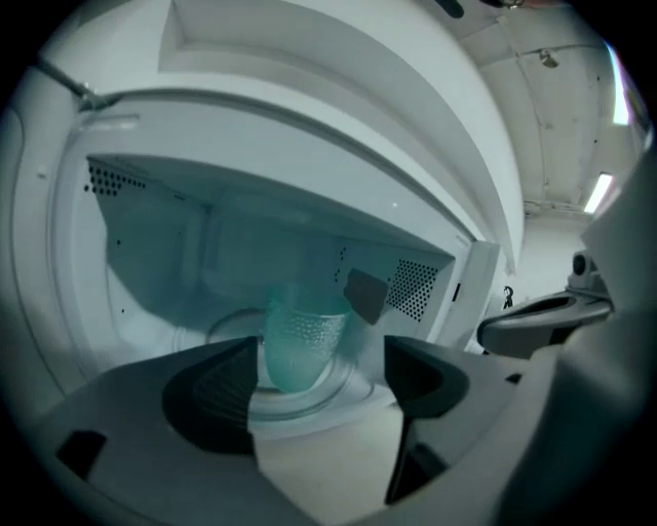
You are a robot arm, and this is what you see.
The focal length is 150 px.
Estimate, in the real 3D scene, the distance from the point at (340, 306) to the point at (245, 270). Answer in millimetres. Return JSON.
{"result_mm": 239}
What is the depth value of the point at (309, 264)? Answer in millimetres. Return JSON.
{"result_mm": 353}
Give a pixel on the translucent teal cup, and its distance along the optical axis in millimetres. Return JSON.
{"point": [300, 348], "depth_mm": 107}
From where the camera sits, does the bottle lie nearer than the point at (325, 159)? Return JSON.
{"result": null}
